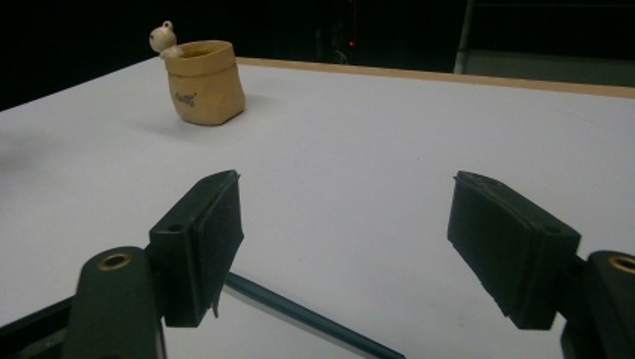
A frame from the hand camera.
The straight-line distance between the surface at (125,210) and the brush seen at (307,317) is 17.7 cm.
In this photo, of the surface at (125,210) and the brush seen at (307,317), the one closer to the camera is the brush seen at (307,317).
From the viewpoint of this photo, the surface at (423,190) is 23.9 cm away.
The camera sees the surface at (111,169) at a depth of 30.8 cm.
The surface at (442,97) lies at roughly 37.0 cm from the camera.
